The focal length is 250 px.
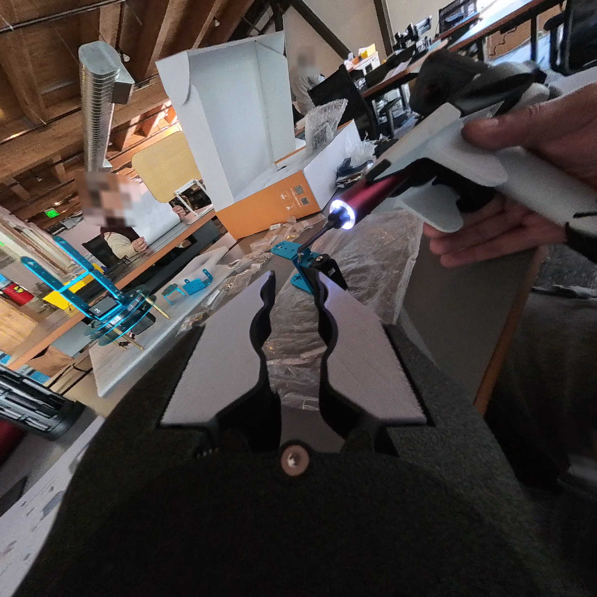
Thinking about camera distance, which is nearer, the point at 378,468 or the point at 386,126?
the point at 378,468

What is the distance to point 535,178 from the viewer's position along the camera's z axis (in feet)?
0.555

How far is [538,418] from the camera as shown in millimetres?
296

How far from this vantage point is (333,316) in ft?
0.326

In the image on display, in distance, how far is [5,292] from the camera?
1.895 m

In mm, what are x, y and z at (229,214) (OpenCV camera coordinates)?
(-172, -208, 623)

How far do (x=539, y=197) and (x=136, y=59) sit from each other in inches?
296.11

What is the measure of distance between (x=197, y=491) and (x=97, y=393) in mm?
487

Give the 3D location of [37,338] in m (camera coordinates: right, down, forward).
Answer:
(-1.160, 0.178, 1.115)

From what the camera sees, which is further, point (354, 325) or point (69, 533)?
point (354, 325)

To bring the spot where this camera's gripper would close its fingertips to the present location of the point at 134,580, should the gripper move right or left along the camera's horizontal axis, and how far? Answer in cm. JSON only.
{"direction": "left", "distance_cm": 2.5}

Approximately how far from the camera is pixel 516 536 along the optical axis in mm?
45

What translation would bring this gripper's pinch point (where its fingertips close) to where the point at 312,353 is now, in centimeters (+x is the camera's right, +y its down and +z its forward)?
(1.3, 6.6, 8.3)

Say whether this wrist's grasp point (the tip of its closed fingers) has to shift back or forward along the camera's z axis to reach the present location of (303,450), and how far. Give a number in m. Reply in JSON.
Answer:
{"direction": "back", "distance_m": 0.099}

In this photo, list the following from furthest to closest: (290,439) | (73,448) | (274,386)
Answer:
1. (73,448)
2. (274,386)
3. (290,439)

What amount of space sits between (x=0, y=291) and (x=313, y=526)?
289.2 cm

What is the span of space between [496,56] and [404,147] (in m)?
5.720

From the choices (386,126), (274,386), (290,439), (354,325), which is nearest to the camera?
(354,325)

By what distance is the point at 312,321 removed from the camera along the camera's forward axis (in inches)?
10.55

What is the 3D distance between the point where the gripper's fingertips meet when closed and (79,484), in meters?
0.123

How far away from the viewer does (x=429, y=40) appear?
2.074m

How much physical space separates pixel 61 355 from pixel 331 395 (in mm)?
2779

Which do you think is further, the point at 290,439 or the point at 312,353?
the point at 312,353

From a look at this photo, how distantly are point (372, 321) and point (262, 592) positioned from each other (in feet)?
0.251

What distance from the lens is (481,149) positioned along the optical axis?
0.156 m

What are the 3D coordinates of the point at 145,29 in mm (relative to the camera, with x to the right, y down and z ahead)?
(-2678, -4722, 4390)

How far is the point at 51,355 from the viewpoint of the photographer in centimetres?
200.3
